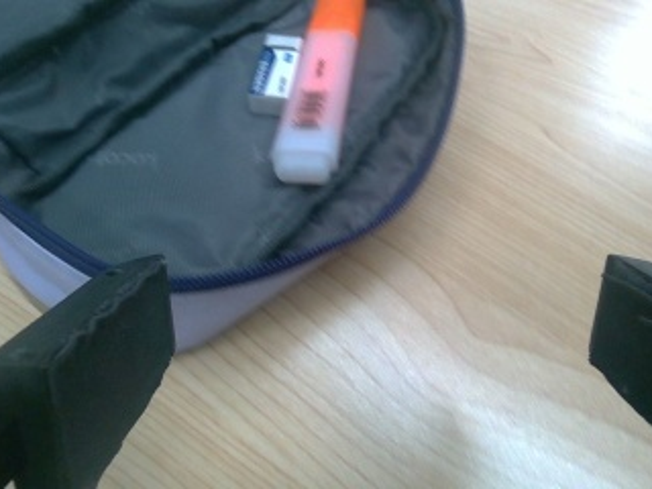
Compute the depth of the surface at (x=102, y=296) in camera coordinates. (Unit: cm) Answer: 6.9 cm
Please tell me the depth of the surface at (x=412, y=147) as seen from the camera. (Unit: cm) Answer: 16.4 cm
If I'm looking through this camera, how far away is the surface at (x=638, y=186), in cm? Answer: 18.8 cm
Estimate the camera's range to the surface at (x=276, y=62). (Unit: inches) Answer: 7.9 in
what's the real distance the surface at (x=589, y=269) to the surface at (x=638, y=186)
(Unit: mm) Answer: 54 mm
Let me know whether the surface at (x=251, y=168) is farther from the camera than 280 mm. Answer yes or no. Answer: no
